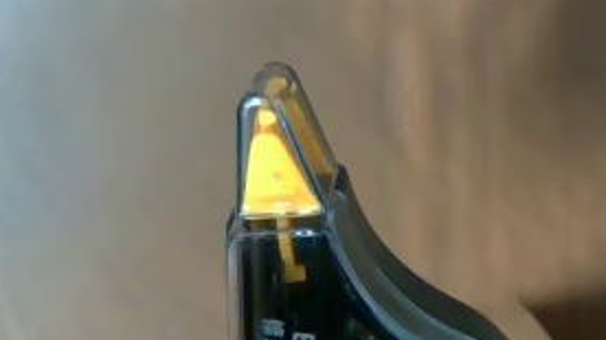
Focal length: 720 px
The surface at x=442, y=242 and the surface at x=257, y=12: which is further from the camera?
the surface at x=442, y=242
Quick one: the surface at x=260, y=255 or the surface at x=435, y=240, which is farther out from the camera?
the surface at x=435, y=240
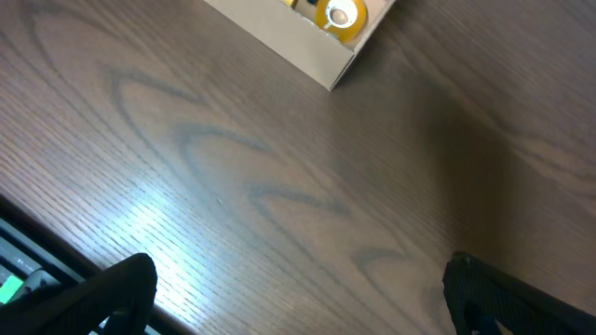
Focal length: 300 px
Quick one: the surface at x=480, y=54 or the surface at x=71, y=154, which is farther out from the camera?
the surface at x=480, y=54
